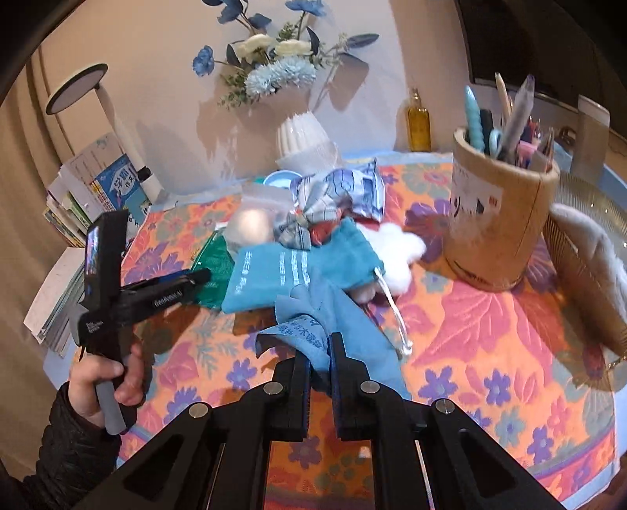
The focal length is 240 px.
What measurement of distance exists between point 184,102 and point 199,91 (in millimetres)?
47

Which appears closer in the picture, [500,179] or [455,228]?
[500,179]

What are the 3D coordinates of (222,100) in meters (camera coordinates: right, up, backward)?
(-0.168, 0.320, -0.324)

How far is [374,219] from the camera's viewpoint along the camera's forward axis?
26.6 centimetres

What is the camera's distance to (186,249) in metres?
0.355

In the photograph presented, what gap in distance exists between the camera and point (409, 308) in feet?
0.634

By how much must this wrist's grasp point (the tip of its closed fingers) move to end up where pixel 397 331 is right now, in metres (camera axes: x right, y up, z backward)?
(0.064, -0.006, -0.053)

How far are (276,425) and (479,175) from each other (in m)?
0.177

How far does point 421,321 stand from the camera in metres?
0.182

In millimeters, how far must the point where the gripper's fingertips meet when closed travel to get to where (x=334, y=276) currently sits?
63

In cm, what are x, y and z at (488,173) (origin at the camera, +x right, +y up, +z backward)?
(11.2, 6.8, -11.6)

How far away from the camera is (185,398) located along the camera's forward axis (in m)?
0.184

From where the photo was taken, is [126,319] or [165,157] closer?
[126,319]

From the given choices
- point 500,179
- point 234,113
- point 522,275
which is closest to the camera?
point 500,179

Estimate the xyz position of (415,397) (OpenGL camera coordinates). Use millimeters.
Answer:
(69, -83, -144)

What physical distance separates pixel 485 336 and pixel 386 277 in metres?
0.097

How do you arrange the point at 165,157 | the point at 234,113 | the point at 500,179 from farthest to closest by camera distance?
the point at 165,157
the point at 234,113
the point at 500,179

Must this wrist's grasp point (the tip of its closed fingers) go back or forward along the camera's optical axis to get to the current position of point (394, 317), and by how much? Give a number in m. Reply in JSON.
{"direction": "forward", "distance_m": 0.062}

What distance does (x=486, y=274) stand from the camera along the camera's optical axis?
0.555 ft

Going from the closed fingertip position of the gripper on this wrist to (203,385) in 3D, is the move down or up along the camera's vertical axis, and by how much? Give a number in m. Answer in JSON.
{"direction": "down", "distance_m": 0.062}

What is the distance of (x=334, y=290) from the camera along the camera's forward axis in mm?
167

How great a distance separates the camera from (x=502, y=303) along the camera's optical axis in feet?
0.545

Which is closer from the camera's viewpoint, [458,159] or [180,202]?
[458,159]

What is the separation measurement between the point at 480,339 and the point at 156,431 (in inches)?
11.95

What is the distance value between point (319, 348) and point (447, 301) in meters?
0.136

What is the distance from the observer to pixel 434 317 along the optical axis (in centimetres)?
18.0

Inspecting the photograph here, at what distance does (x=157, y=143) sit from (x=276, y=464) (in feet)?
2.193
